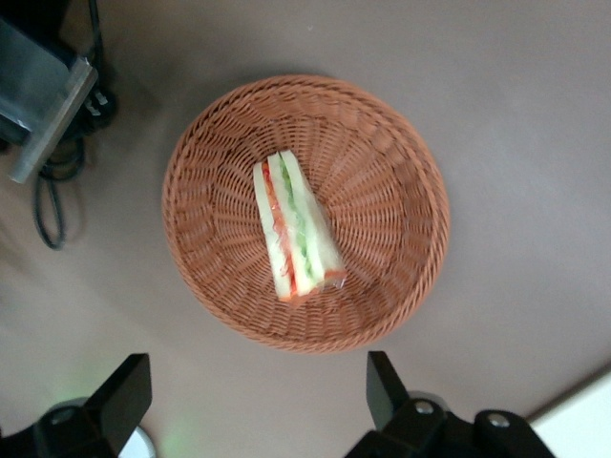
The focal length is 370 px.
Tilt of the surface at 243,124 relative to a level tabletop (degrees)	60 degrees
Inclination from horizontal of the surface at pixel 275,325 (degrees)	54 degrees
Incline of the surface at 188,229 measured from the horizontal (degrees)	58 degrees
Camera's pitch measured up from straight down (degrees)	21 degrees
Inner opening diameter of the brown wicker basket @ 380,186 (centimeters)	27 cm
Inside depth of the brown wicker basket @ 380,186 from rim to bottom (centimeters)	4 cm
